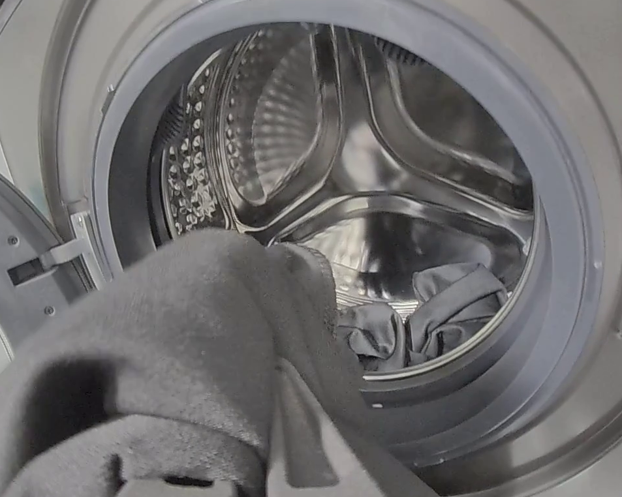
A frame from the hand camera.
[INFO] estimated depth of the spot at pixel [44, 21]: 0.159 metres
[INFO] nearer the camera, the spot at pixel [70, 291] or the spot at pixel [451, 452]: the spot at pixel [451, 452]
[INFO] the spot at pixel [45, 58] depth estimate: 0.175 metres
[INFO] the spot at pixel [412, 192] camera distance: 0.437 metres
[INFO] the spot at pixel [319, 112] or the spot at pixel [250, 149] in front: the spot at pixel [319, 112]
